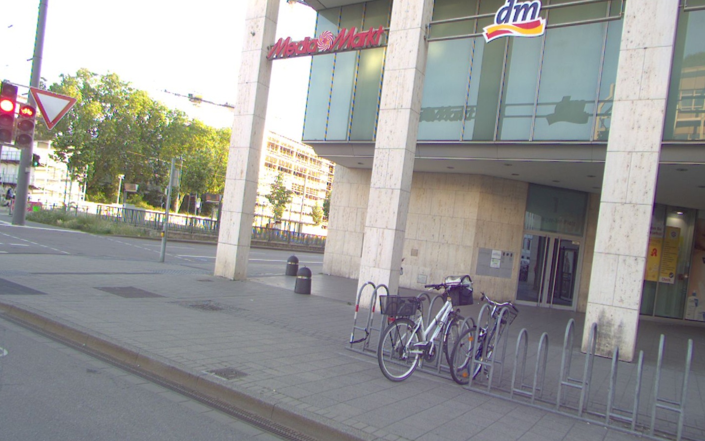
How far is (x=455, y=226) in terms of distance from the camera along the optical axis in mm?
17023

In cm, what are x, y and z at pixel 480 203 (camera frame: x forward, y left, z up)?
(1670, -442, 57)

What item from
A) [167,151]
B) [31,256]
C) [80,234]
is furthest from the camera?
[167,151]

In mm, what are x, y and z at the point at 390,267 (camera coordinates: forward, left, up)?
(11311, -895, -1047)

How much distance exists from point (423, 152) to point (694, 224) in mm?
12654

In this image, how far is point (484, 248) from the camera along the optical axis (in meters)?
16.7

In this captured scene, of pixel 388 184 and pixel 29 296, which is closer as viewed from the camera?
pixel 29 296

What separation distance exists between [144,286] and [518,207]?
12.1 meters

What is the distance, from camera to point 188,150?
81.9 meters

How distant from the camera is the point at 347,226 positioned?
19192 mm

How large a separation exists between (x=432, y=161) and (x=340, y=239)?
18.1 ft

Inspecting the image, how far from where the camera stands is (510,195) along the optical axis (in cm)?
1681

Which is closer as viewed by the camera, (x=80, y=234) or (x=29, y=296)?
(x=29, y=296)

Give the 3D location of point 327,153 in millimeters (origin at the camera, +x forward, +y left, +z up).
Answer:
(17390, 845, 2277)

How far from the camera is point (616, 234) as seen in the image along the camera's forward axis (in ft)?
28.7

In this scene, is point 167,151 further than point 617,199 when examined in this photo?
Yes

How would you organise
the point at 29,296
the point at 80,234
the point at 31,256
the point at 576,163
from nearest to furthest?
1. the point at 29,296
2. the point at 576,163
3. the point at 31,256
4. the point at 80,234

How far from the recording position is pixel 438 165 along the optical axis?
16.0 meters

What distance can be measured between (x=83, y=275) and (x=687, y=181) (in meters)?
15.7

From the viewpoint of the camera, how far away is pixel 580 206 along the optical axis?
68.6 feet

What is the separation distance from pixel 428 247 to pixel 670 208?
911 cm

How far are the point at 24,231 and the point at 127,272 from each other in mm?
11389

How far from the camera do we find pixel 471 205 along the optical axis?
16.8m
